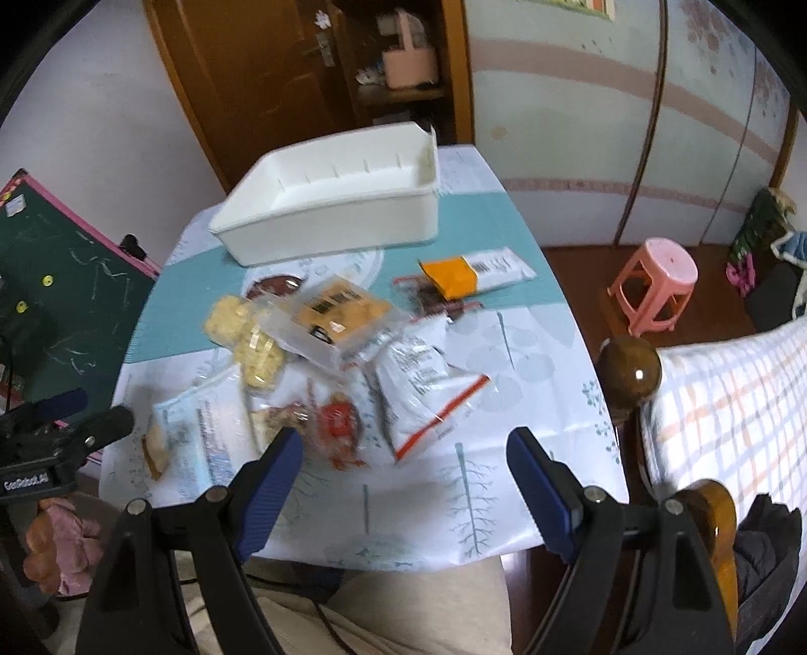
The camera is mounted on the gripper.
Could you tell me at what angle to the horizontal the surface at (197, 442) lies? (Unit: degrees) 15°
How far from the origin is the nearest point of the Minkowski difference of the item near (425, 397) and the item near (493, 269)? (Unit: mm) 62 millimeters
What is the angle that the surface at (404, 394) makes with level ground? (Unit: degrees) 32°
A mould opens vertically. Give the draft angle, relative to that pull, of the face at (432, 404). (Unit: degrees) 48°
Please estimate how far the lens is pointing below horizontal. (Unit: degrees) 54°
